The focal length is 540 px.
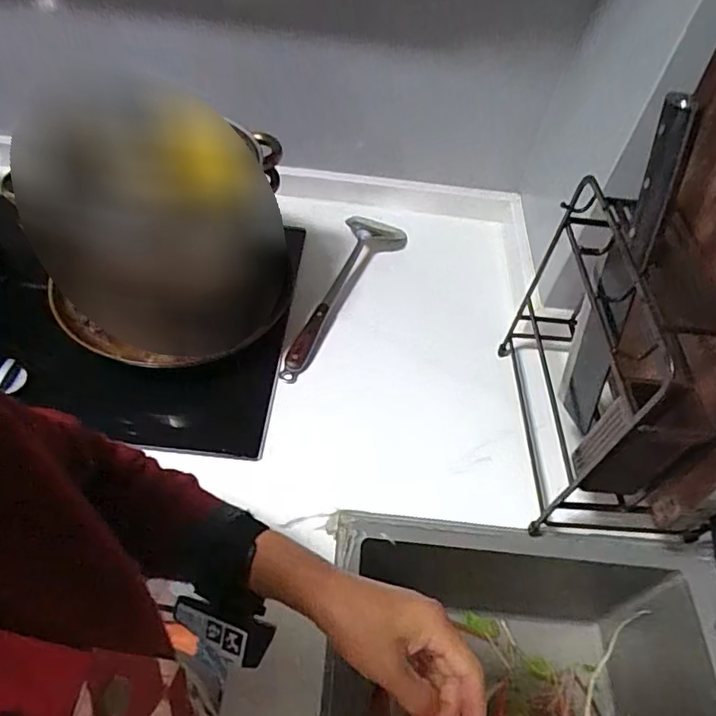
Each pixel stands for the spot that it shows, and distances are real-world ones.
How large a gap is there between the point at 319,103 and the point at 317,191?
0.141 m

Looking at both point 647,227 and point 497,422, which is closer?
point 647,227

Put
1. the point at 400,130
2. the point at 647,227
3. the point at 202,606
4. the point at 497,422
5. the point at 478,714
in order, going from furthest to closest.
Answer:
the point at 400,130
the point at 497,422
the point at 647,227
the point at 202,606
the point at 478,714

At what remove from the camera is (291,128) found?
0.949 meters

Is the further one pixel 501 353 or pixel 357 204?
pixel 357 204

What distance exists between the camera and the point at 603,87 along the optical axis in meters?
0.842

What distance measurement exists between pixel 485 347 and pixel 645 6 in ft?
1.519

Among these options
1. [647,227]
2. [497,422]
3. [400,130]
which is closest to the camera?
[647,227]

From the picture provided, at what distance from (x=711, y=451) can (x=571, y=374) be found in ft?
0.506

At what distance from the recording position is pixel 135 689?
23.0 centimetres

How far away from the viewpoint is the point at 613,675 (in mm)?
761

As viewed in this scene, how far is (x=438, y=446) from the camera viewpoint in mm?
681

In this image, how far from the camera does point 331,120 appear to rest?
913 mm

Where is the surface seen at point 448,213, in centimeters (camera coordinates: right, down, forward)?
(15.8, -25.3, 95.3)

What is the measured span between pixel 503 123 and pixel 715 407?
2.160 ft

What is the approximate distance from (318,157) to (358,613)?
87.8 cm

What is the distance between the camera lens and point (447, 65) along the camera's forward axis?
2.528 ft

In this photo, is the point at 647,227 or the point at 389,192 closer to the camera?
the point at 647,227

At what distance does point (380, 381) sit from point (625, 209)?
1.209 feet

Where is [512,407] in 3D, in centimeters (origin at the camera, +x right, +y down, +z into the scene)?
(20.9, 6.7, 73.1)

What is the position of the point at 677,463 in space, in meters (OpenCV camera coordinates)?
(0.278, 0.092, 0.471)

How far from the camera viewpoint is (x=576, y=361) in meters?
0.562

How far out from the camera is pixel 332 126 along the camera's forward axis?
3.054 feet
